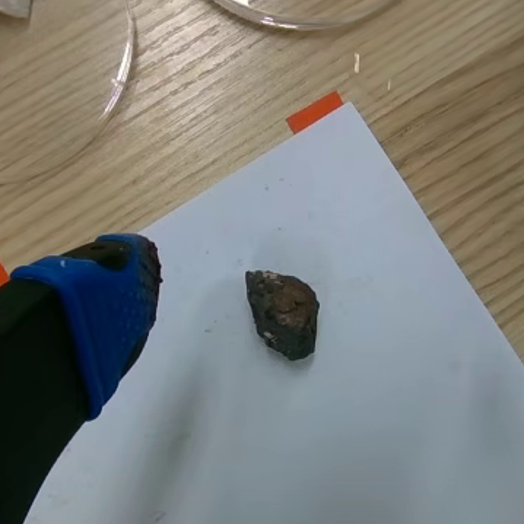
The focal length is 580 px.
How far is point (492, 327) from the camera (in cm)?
18.7
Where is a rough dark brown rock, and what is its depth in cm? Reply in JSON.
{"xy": [283, 301], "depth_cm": 15.9}
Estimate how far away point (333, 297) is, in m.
0.181
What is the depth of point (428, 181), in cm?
18.8
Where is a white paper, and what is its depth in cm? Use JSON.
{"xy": [397, 466], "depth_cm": 18.0}
